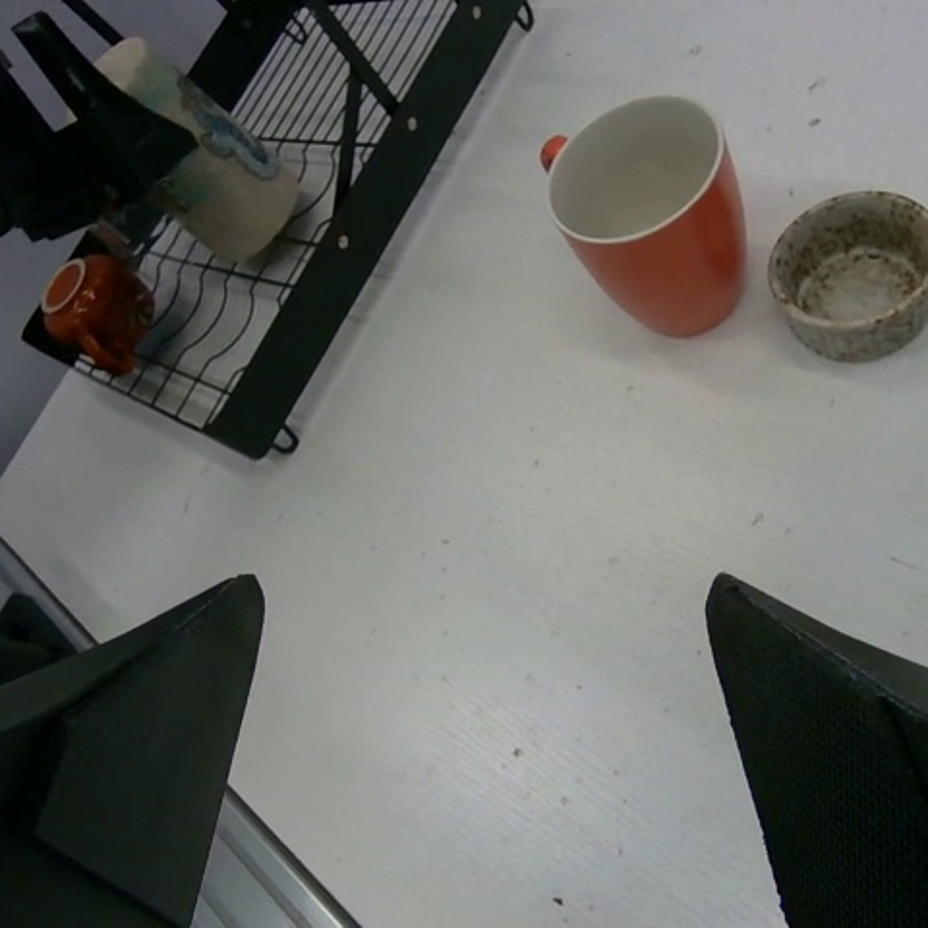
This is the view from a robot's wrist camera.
If x increases rightward in the image, is the image x of the glossy orange-red cup seen at x=646, y=202 minus the image x of the mug seen at x=95, y=300 positive or negative?

positive

Which side should I shove the mug seen at x=95, y=300 from, right or left, so it slides out of the frame across the more distant side edge?

left

